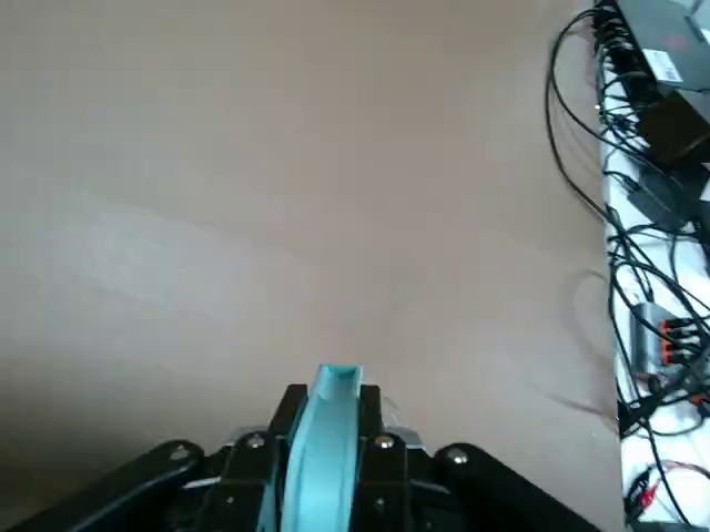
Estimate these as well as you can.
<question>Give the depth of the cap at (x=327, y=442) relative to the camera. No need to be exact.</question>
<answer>124 mm</answer>
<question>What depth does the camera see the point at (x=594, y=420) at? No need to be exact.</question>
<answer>476 mm</answer>
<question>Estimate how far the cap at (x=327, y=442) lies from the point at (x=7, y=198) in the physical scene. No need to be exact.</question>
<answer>423 mm</answer>
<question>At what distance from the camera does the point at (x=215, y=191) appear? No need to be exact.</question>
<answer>451 mm</answer>
